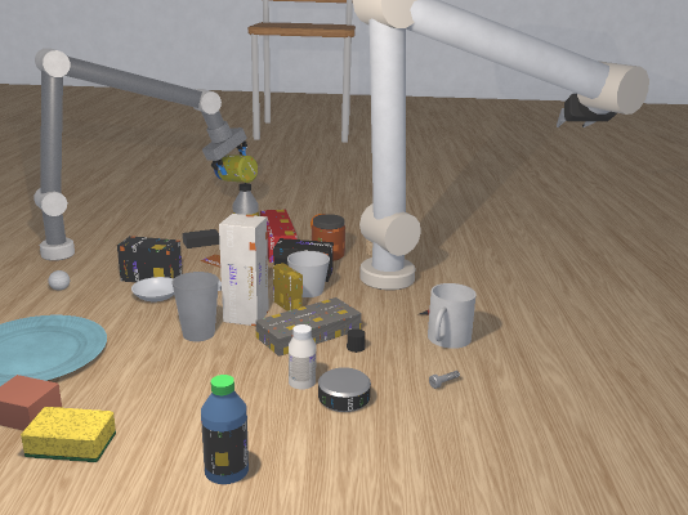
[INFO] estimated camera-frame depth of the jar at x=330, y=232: 162 centimetres.
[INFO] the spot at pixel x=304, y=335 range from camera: 110 centimetres.
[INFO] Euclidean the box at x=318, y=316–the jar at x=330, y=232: 37 centimetres.
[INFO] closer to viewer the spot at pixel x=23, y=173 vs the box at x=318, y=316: The box at x=318, y=316.
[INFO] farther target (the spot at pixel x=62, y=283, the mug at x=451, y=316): The spot at pixel x=62, y=283.
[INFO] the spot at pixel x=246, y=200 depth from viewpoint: 166 centimetres.
